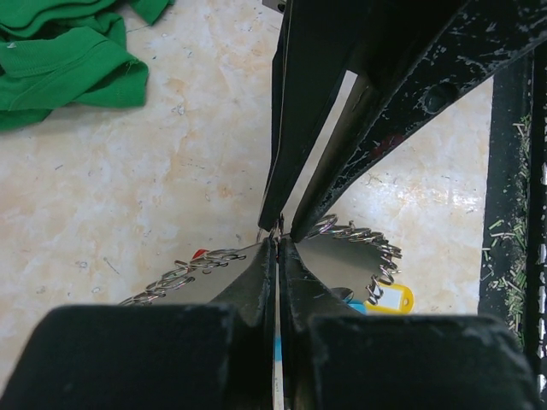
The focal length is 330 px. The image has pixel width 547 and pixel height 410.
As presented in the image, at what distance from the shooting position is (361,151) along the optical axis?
10.7 centimetres

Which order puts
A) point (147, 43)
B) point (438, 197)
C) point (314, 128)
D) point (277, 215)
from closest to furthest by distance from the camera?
point (314, 128), point (277, 215), point (438, 197), point (147, 43)

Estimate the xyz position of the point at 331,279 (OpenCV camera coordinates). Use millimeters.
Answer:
(29, 40, 180)

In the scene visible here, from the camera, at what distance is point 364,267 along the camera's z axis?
0.184 m

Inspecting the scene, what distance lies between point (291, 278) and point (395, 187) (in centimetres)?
19.6

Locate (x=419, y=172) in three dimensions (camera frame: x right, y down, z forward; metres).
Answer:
(0.115, -0.027, 0.270)

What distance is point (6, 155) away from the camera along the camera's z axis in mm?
299

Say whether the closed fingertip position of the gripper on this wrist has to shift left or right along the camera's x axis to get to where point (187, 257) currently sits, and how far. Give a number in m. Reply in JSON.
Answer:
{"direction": "left", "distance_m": 0.073}

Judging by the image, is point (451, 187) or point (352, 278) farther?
point (451, 187)

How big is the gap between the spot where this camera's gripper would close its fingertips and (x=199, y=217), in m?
0.141

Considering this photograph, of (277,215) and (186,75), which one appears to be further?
(186,75)

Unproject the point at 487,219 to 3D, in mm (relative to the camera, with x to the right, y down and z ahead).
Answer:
(173, 12, 273)

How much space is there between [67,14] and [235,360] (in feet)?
1.177

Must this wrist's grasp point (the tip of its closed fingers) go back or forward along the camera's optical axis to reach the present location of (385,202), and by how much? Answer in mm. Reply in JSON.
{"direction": "forward", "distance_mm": 117}

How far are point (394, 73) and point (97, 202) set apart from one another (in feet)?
0.884

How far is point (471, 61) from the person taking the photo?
79 mm

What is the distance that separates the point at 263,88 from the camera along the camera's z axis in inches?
11.72

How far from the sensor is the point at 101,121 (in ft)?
0.987

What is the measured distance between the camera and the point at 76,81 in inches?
10.51

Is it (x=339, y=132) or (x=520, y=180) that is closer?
(x=339, y=132)

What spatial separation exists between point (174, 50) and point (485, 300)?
1.131ft

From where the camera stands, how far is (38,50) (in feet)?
0.823

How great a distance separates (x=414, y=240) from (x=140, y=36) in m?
0.311

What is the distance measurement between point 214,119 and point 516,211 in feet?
0.877

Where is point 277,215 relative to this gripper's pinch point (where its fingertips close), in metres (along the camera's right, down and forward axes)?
(-0.001, -0.015, -0.016)

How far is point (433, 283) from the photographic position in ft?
0.821

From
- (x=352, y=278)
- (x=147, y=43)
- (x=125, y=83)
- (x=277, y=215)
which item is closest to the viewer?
(x=277, y=215)
